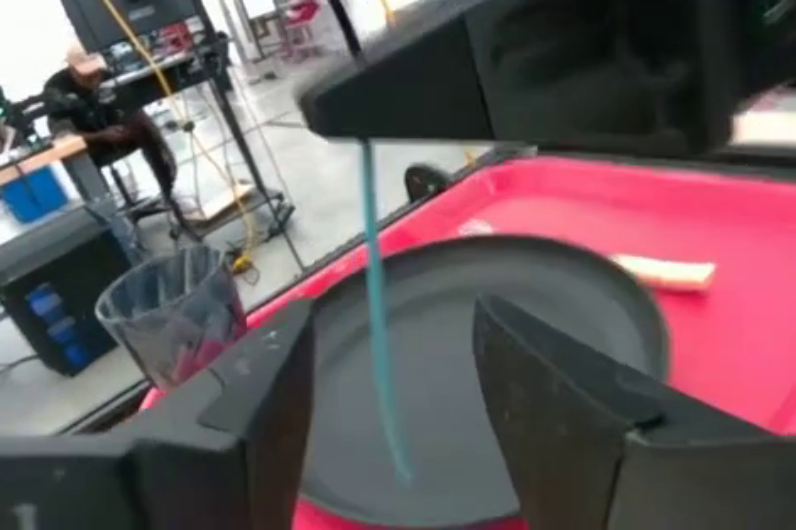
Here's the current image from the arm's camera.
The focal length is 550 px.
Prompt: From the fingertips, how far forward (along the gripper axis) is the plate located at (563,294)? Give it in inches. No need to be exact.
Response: 9 in

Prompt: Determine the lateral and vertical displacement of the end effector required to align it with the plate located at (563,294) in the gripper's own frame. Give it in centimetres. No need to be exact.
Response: 13 cm right, then 11 cm down

